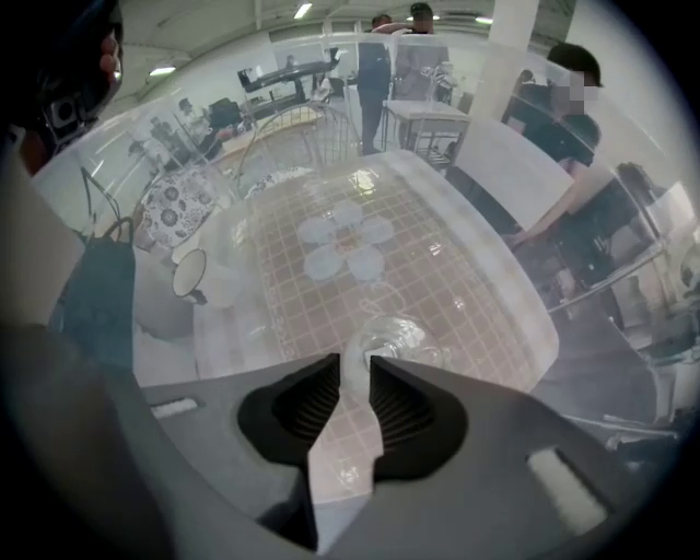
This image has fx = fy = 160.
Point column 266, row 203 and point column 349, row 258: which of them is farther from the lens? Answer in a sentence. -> Point column 266, row 203 is further.
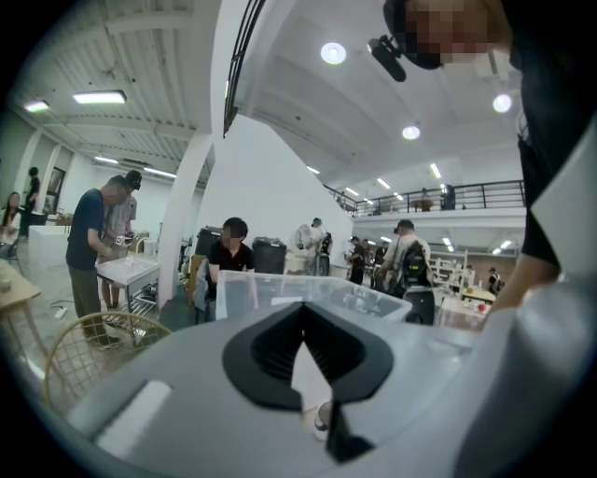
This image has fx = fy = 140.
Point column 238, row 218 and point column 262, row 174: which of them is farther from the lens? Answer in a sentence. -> Point column 262, row 174 is further.
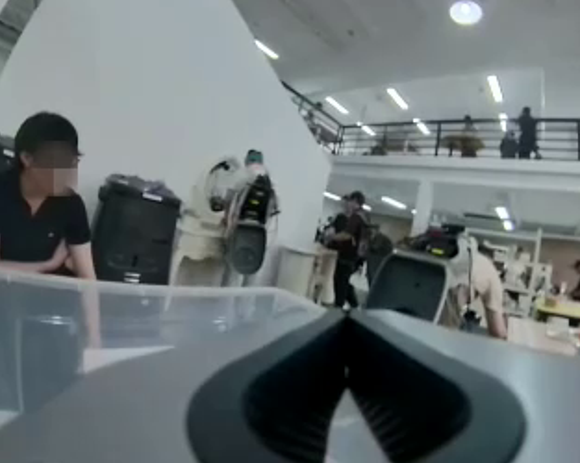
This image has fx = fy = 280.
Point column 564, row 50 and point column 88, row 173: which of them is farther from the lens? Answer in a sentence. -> Point column 564, row 50 is further.
